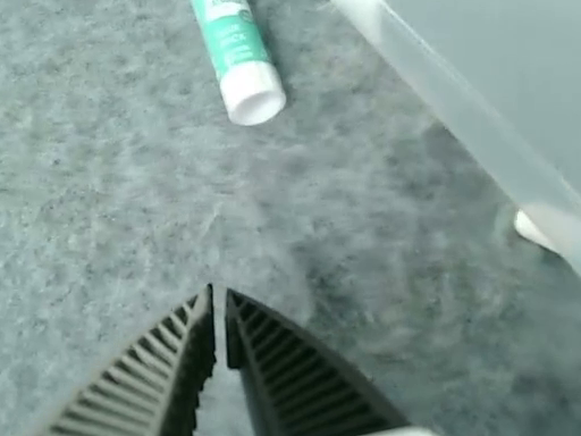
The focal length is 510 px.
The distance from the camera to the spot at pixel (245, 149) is 16.2 centimeters.
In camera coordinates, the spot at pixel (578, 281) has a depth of 13.5 centimeters.
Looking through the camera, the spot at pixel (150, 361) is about 9.8 centimeters away.
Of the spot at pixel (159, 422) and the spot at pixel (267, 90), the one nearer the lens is the spot at pixel (159, 422).
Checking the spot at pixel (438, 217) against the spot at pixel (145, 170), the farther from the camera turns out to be the spot at pixel (145, 170).
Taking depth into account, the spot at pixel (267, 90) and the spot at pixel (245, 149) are 2.0 centimeters apart.
